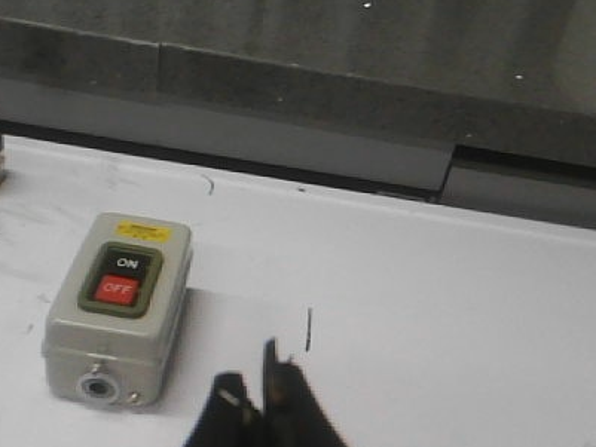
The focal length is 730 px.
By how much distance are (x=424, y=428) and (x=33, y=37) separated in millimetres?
359

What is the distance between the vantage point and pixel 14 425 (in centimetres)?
33.6

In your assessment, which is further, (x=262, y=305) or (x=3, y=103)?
(x=3, y=103)

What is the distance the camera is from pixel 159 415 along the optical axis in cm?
35.6

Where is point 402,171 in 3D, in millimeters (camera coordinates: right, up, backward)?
(79, 39, -563)

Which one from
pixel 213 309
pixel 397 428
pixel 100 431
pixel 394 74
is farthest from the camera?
pixel 394 74

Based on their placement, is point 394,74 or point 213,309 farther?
point 394,74

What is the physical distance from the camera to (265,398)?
0.329ft

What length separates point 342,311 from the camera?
17.57 inches

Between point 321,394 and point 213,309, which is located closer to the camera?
point 321,394

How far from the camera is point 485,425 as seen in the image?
0.390 m

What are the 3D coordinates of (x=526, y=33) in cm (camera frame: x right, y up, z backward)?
(19.3, 16.2, -64.2)

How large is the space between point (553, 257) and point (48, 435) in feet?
1.188

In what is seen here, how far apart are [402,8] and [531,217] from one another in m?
0.217

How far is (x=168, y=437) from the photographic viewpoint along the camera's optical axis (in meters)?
0.346

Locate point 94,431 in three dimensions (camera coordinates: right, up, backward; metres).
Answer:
(-0.096, -0.099, -0.342)

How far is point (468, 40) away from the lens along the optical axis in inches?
23.78

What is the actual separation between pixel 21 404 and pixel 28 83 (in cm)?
27.5

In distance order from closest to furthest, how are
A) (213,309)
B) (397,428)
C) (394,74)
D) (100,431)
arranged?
(100,431) → (397,428) → (213,309) → (394,74)

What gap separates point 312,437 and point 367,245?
1.377ft

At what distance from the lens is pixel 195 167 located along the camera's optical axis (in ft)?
1.811

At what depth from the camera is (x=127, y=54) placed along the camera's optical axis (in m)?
0.501

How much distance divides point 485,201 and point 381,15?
18.2cm
